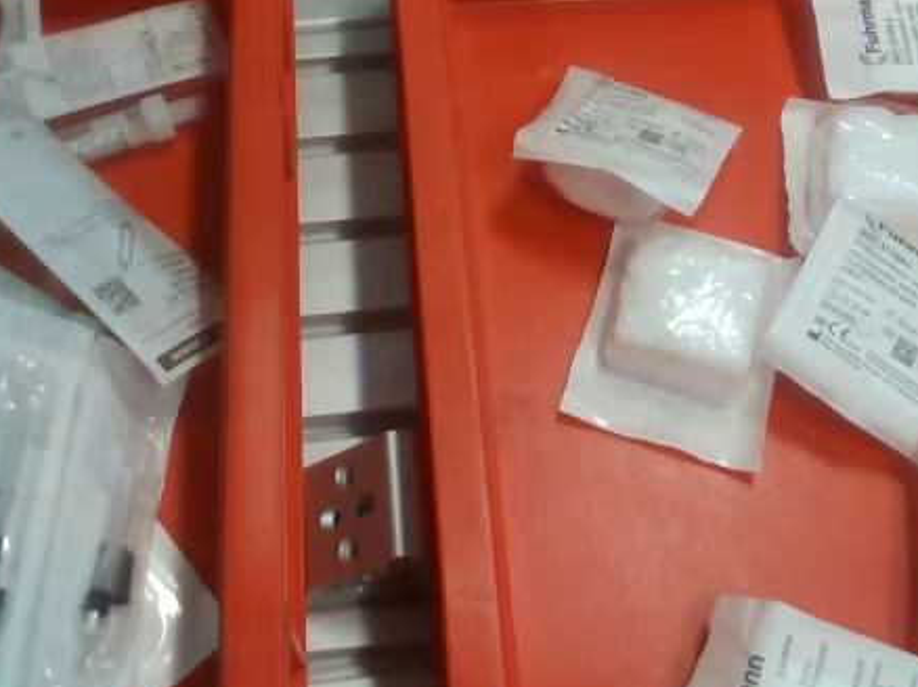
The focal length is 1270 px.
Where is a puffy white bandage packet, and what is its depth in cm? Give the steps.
Pixel: (621, 151)
Opposite edges: (535, 119), (710, 185)
Span in pixels = √((710 − 535)² + (185 − 119)²) = 187 px
True span ≈ 6.8 cm
Distance = focal length × true span ÷ span in pixels = 1270 × 6.8 ÷ 187 = 46.2 cm
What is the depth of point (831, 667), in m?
0.381
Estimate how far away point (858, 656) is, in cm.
38.3
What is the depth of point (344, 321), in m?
0.474
